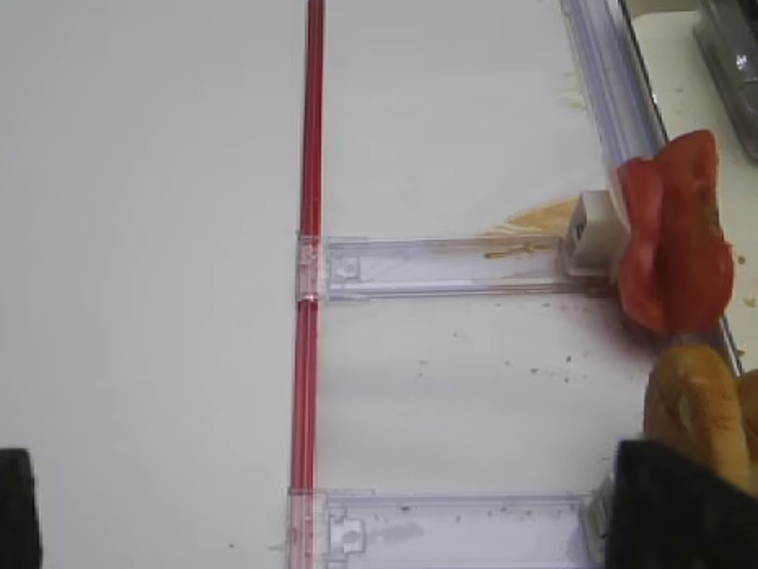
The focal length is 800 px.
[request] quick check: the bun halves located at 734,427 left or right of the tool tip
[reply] right
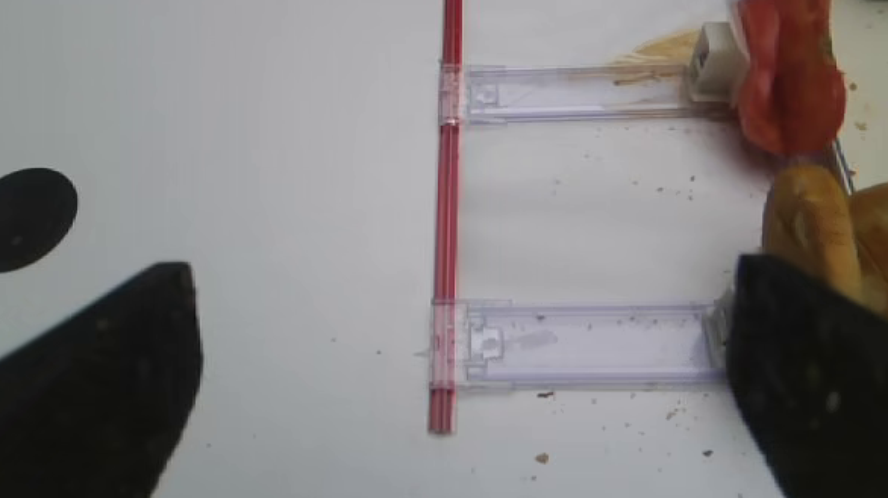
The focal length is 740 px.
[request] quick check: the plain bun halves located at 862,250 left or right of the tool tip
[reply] right
